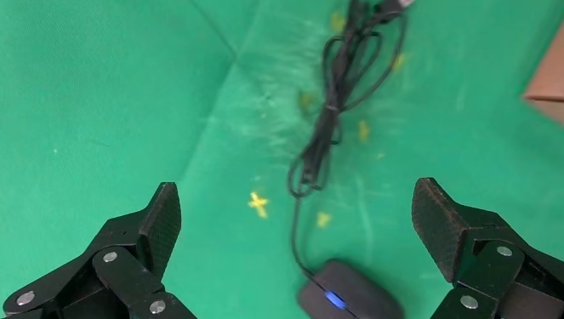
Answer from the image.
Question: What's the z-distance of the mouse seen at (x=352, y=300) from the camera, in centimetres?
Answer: Approximately 31.3 centimetres.

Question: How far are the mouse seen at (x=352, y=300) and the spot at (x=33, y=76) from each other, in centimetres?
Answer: Approximately 28.7 centimetres.

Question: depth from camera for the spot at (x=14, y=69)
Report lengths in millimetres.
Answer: Approximately 218 millimetres.

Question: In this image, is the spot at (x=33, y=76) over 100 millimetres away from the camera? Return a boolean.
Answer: True

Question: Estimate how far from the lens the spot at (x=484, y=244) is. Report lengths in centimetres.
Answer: Approximately 10.8 centimetres.

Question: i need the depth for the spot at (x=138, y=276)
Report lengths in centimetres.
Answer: Approximately 9.0 centimetres.

